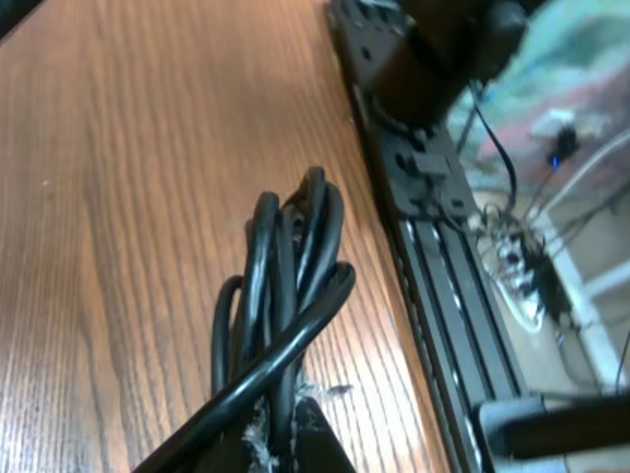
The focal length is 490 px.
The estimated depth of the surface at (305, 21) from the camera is 45 centimetres.
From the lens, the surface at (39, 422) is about 23 centimetres away.
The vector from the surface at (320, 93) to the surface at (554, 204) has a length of 167 centimetres.
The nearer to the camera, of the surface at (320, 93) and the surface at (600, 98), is the surface at (320, 93).
